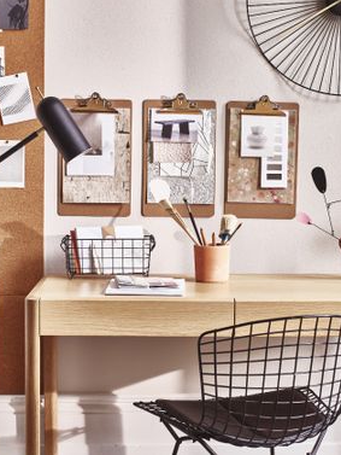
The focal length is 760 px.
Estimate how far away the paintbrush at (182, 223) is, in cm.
262.9
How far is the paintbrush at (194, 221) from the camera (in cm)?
264.3
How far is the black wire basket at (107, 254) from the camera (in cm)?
265.2
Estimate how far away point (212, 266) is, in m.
2.602
